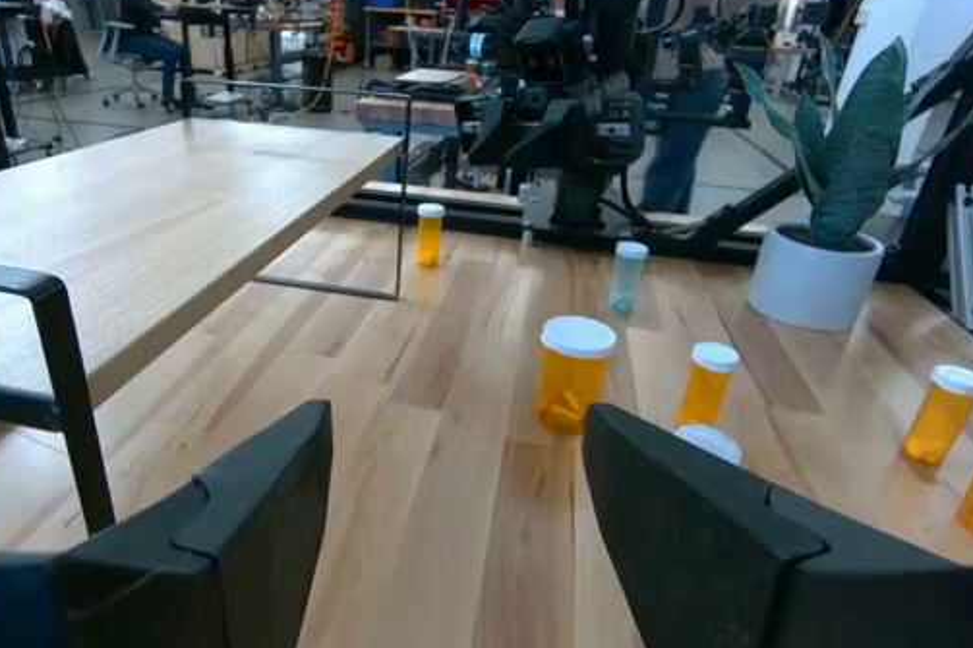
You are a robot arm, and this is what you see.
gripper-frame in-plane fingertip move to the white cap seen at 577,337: Right: 91mm; down: 85mm.
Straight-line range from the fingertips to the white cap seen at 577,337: 295mm.
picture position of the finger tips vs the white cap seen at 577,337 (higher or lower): Lower.
